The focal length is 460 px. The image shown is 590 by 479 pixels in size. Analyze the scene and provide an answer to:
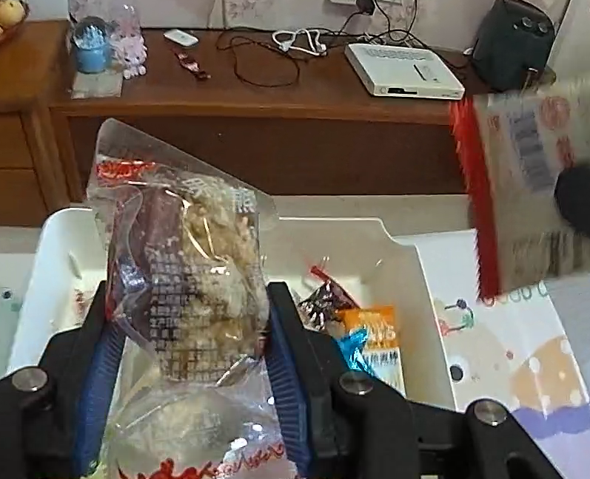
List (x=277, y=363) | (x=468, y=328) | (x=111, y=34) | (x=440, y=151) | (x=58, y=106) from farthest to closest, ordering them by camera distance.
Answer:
(x=440, y=151) > (x=111, y=34) > (x=58, y=106) > (x=468, y=328) > (x=277, y=363)

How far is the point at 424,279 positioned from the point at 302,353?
0.964 ft

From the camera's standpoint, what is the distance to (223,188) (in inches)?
4.14

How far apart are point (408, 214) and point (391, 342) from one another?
46.09 inches

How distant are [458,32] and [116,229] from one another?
1.674m

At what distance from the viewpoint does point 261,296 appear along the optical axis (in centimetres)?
10.7

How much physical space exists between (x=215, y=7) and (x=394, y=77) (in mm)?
577

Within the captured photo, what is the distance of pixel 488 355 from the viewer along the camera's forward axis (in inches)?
17.23

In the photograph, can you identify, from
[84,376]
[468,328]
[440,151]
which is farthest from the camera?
[440,151]

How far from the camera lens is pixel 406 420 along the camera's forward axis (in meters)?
0.075

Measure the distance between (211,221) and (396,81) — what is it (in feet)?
4.027

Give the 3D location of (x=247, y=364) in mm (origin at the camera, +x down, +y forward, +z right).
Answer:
(30, 107, -10)

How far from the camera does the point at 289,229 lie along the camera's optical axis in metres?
0.390

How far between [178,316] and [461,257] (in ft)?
1.538

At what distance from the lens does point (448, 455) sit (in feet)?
0.239

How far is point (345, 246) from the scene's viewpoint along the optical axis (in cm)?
41.8

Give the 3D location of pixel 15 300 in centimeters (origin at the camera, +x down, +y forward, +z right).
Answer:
(6.5, 36.7, -25.5)

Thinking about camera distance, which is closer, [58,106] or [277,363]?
[277,363]

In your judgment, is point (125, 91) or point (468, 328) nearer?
point (468, 328)

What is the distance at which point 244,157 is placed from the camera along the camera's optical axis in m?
1.240

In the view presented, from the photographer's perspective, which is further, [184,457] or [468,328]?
[468,328]

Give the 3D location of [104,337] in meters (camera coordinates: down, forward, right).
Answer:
(0.022, 0.092, -0.040)

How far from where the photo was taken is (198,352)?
0.099 meters
